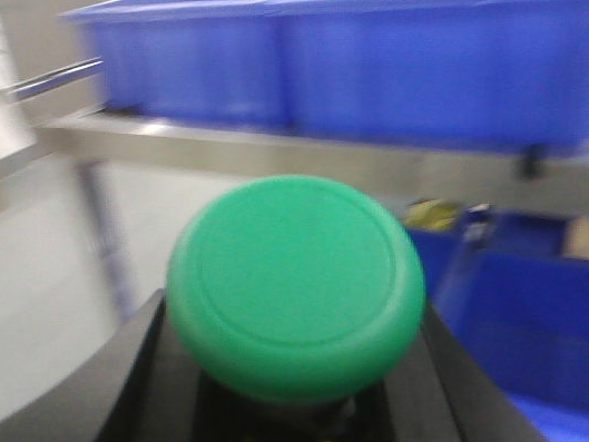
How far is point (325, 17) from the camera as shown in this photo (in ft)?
1.954

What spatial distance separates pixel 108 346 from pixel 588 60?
53.6cm

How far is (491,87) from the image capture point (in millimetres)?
549

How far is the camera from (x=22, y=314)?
203.7cm

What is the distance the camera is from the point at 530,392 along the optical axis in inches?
35.83

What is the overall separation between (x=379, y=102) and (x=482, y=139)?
11.8 centimetres

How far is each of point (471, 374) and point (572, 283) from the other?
3.214ft

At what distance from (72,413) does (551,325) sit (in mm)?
1067

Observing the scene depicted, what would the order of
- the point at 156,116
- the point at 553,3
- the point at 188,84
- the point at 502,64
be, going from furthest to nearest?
the point at 156,116 > the point at 188,84 > the point at 502,64 > the point at 553,3

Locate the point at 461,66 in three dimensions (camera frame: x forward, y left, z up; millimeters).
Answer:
(552, -169, 157)

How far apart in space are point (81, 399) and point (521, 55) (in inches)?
21.31

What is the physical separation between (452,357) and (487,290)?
1.000 m

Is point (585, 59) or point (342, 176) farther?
point (342, 176)

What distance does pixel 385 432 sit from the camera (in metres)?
0.082

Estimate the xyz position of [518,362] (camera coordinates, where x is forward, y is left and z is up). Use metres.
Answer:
(0.961, -0.379, -0.238)

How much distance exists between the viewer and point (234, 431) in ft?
0.327

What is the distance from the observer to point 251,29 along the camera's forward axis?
0.652 metres

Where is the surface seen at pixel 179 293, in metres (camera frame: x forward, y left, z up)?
(0.077, 0.016, -0.010)

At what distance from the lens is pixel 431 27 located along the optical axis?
545mm

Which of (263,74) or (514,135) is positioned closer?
(514,135)

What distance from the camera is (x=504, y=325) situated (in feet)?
3.399

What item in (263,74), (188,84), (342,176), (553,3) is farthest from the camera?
(188,84)
